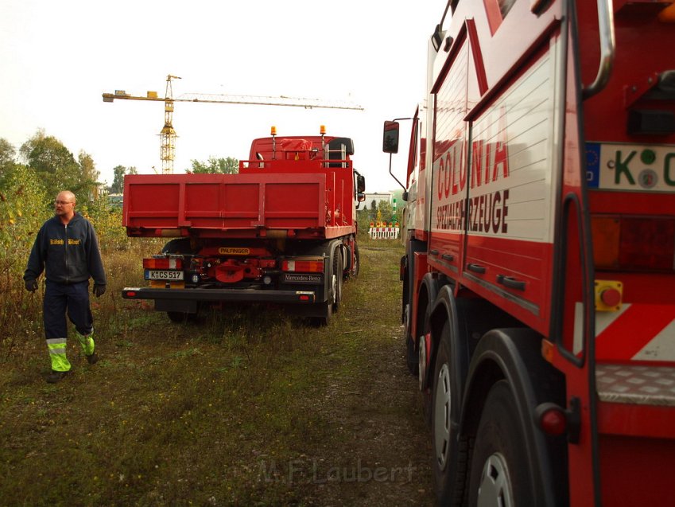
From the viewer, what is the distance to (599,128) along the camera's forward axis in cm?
138

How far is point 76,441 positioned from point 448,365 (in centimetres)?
274

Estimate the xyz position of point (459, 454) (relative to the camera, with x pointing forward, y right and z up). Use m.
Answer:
(2.39, 0.56, -0.92)

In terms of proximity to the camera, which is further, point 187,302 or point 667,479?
point 187,302

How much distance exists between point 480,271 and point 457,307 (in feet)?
1.71

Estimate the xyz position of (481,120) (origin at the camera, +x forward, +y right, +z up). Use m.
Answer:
(2.41, 0.66, 0.61)

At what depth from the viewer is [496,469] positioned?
1.81 meters

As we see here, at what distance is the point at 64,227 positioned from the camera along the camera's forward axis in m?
5.31

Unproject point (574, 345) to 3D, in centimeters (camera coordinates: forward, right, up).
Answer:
(132, 60, -23)

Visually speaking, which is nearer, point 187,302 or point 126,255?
point 187,302

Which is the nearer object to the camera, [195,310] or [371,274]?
[195,310]

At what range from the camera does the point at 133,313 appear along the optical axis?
8.01m

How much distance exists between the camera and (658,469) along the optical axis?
132 cm

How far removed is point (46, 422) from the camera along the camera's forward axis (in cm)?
410

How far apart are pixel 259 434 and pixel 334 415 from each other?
0.70m

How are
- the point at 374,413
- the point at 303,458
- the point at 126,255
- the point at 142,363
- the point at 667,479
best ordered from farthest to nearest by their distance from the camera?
the point at 126,255 → the point at 142,363 → the point at 374,413 → the point at 303,458 → the point at 667,479

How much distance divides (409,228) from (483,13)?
12.2 feet

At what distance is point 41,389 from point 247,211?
2.86m

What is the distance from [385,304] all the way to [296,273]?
10.3ft

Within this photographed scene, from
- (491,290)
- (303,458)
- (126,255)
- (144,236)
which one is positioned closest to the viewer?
(491,290)

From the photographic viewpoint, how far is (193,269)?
6.87 meters

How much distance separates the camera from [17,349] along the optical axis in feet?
19.3

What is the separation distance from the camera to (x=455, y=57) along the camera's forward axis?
3.20 m
